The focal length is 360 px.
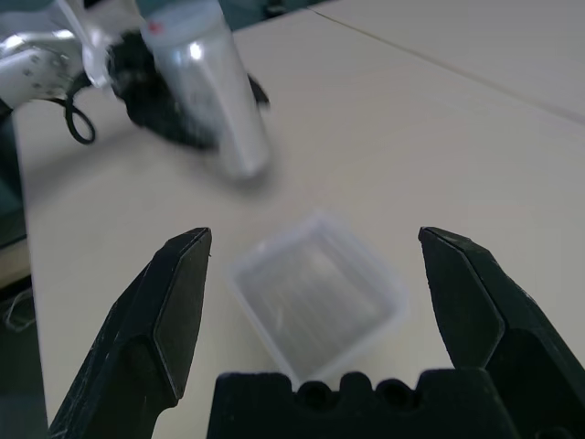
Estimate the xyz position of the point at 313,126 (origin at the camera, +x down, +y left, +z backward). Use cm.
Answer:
(-11.8, -3.4, -46.0)

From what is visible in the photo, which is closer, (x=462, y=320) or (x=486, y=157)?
(x=462, y=320)

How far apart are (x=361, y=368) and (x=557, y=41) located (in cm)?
59.4

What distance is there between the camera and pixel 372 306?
271 mm

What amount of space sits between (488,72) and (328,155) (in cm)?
28.5

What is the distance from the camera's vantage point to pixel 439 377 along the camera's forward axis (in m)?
0.061

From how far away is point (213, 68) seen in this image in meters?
0.253

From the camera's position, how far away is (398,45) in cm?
60.5

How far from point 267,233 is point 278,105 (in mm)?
246

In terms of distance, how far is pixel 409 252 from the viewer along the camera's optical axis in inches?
11.98

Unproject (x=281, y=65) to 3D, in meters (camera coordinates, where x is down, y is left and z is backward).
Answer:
(-0.261, 0.009, -0.607)

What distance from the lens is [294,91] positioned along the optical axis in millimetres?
533

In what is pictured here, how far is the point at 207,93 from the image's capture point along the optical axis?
0.262 metres

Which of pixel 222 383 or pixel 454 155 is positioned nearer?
pixel 222 383

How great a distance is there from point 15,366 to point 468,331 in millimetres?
1254

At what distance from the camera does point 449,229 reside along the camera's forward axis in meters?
0.316

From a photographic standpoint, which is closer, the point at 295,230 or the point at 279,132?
the point at 295,230

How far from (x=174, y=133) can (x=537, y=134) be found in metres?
0.381

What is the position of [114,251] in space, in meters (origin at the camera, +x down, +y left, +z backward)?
(0.031, 0.164, -0.342)

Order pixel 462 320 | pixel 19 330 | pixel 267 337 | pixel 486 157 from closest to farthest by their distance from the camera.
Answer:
pixel 462 320
pixel 267 337
pixel 486 157
pixel 19 330

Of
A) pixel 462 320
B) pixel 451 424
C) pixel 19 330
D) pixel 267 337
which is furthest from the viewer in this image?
pixel 19 330

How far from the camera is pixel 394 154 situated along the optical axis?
398mm

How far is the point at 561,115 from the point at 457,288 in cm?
43.8
